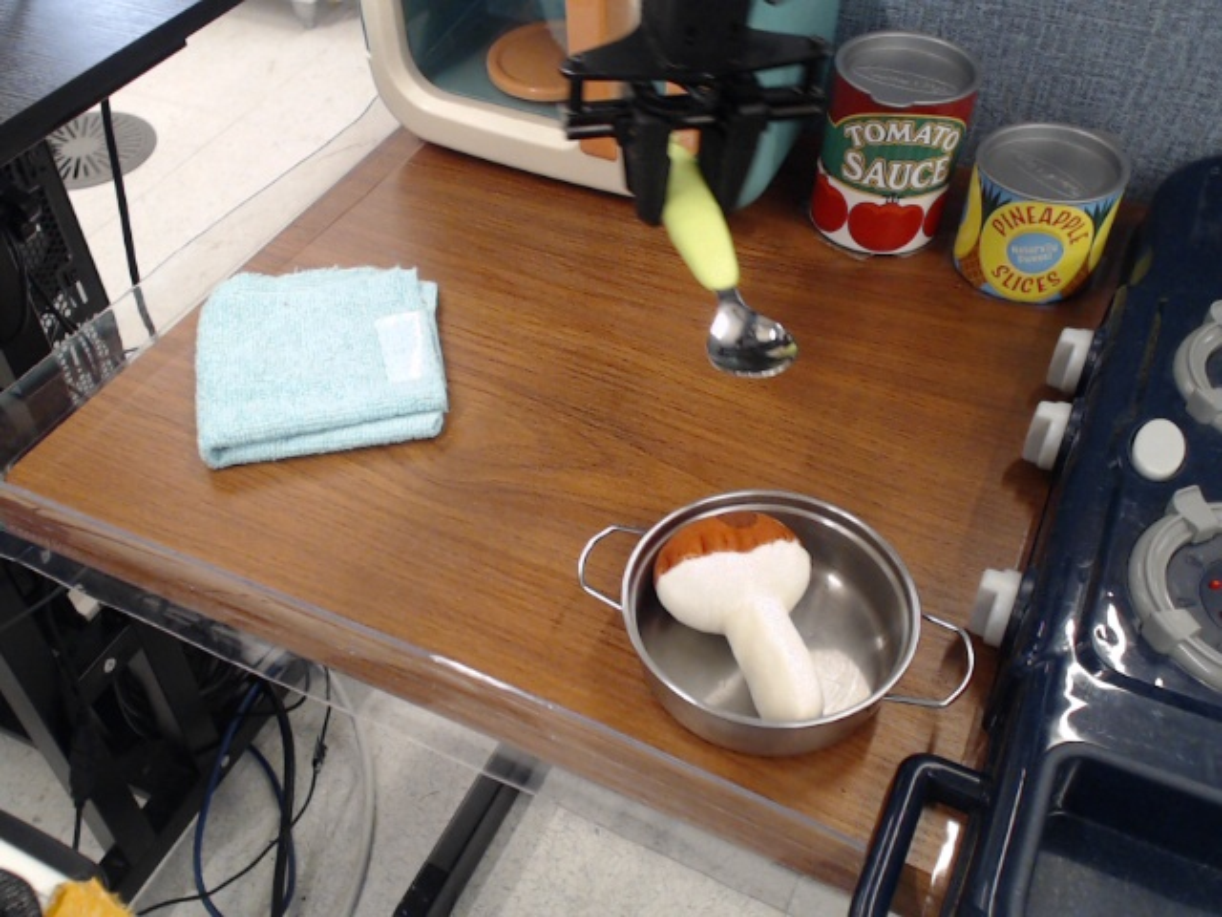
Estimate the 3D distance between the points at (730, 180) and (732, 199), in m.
0.01
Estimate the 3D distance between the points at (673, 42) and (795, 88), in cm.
6.4
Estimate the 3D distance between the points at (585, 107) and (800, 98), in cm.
8.7
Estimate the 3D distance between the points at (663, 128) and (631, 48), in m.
0.03
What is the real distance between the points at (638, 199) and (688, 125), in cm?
3.4
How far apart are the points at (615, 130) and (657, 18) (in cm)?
4.3
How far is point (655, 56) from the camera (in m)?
0.43
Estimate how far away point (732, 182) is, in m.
0.46
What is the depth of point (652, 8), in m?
0.43
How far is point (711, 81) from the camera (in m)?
0.43
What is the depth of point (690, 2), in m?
0.40
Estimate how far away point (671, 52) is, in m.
0.42
